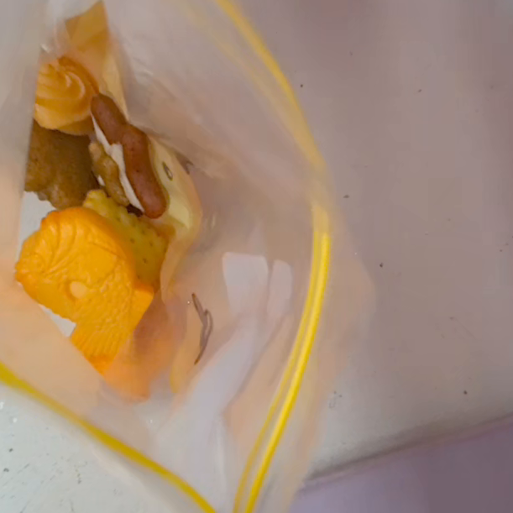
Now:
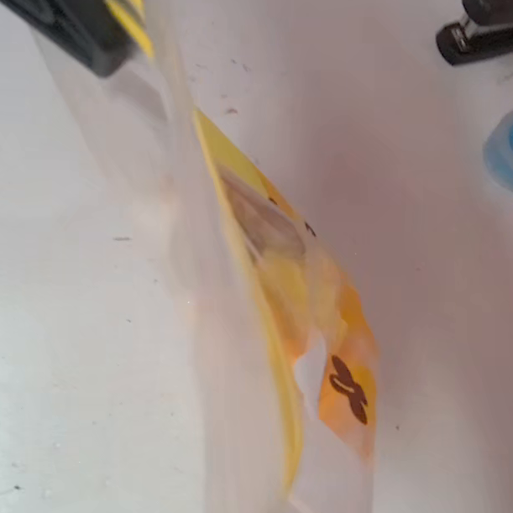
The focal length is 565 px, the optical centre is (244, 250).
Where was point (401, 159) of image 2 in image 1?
out of view
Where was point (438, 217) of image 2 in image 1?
[449, 31]
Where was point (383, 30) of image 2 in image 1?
out of view
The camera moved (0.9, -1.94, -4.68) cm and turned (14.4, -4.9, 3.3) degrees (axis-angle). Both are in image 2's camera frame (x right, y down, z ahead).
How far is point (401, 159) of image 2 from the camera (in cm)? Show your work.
Same point in image 1: out of view, so can't triangulate
Depth by eye: about 37.3 cm
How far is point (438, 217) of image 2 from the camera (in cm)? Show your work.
Same point in image 1: (449, 31)
Lens distortion: small, but non-square pixels can throw off triangulation
Depth by eye: about 35.9 cm
